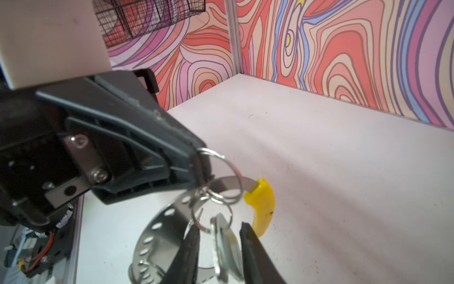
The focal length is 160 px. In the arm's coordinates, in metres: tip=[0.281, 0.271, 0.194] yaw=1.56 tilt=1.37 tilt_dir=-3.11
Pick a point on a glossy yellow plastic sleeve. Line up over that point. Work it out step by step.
Glossy yellow plastic sleeve: pixel (262, 215)
Going straight down, the gripper lands at: (216, 231)
Offset right in the picture ≈ 0.029 m
Offset up in the picture ≈ 0.008 m
Picture right, in the arm's axes = (cos(yaw), sin(yaw)) = (cos(1.56), sin(1.56)) = (0.011, 1.000)
Picture up, in the arm's axes = (-sin(yaw), cos(yaw)) = (-1.000, 0.011)
Move = offset right * picture right + offset up * picture up = 0.029 * (0.011, 1.000) + 0.008 * (-1.000, 0.011) = (-0.008, 0.029) m
Goal = tip + move = (0.281, 0.271) + (-0.008, 0.029) = (0.273, 0.300) m
Length of the move = sqrt((-0.008)^2 + 0.029^2) = 0.030 m
Lined up already (within 0.02 m)? 0.030 >= 0.02, so no
